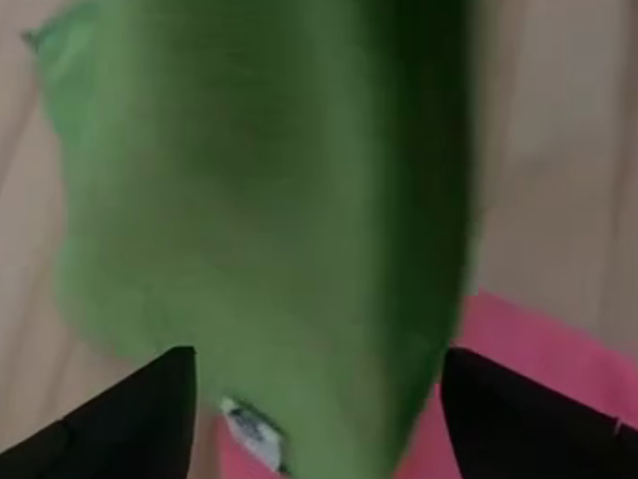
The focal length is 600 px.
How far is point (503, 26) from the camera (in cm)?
26.5
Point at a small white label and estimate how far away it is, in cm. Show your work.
Pixel: (250, 430)
Edge pixels: (220, 401), (282, 459)
Span in the image = sqrt((282 - 220)**2 + (459 - 401)**2) = 85 px
Physical span ~ 3.0 cm
Depth = focal length * physical span / span in the image = 600 * 3.0 / 85 = 21.2 cm
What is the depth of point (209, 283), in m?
0.220
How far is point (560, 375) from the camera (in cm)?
21.4
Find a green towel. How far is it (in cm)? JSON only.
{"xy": [255, 77], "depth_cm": 20.5}
